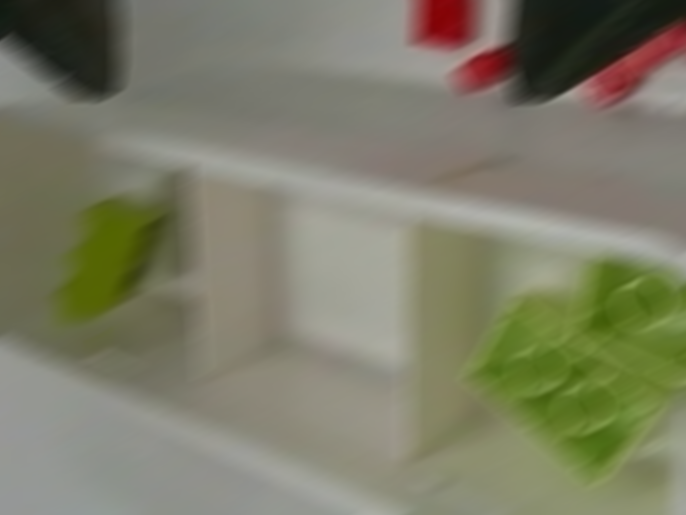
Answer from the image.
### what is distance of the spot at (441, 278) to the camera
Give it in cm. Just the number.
30.5

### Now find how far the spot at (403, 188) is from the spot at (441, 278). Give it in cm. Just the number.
5.3

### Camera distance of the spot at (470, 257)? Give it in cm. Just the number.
31.5

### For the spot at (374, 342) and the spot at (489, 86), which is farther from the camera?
spot at (374, 342)

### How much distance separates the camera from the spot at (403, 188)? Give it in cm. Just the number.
25.9

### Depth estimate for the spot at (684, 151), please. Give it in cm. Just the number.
27.7

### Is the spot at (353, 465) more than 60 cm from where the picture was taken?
no

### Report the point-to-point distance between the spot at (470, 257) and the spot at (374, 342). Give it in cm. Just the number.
5.8

